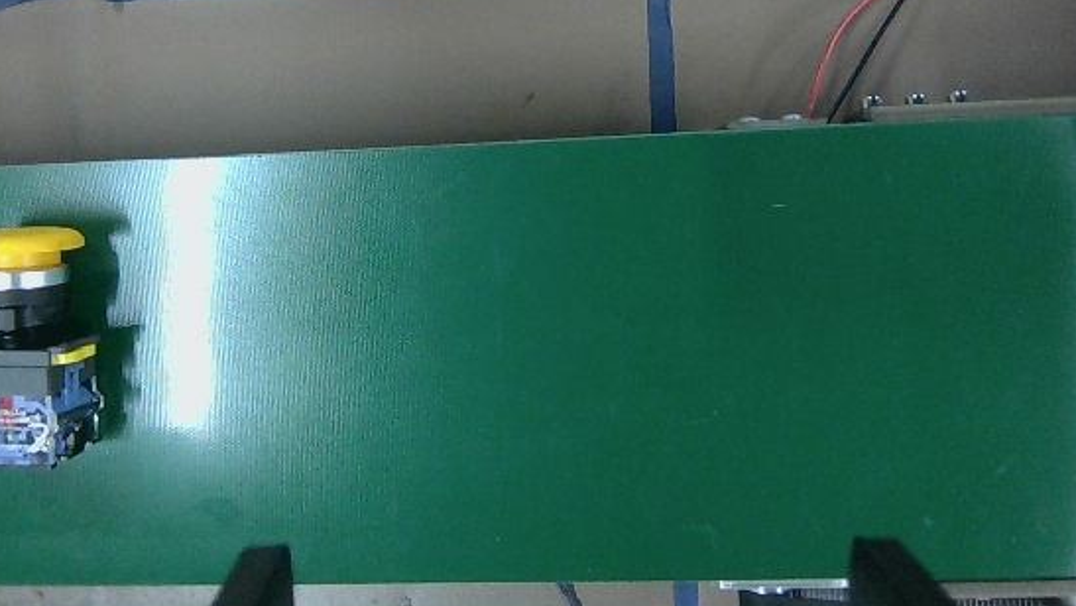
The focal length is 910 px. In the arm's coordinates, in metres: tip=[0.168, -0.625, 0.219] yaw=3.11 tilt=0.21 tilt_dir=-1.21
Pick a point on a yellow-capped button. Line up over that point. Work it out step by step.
Yellow-capped button: pixel (10, 248)
Going straight down, the gripper lands at: (573, 439)
Offset right in the picture ~ -0.187 m
Offset up in the picture ~ 0.069 m
Picture right, in the arm's axes = (cos(yaw), sin(yaw)) = (cos(3.11), sin(3.11)) = (-1.000, 0.032)
Picture up, in the arm's axes = (-sin(yaw), cos(yaw)) = (-0.032, -1.000)
Move = offset right * picture right + offset up * picture up = -0.187 * (-1.000, 0.032) + 0.069 * (-0.032, -1.000) = (0.185, -0.075) m
Target = tip + move = (0.168, -0.625) + (0.185, -0.075) = (0.353, -0.700) m
Distance to move = sqrt(0.185**2 + (-0.075)**2) = 0.200 m
Already lined up (within 0.02 m)? 0.200 >= 0.02, so no
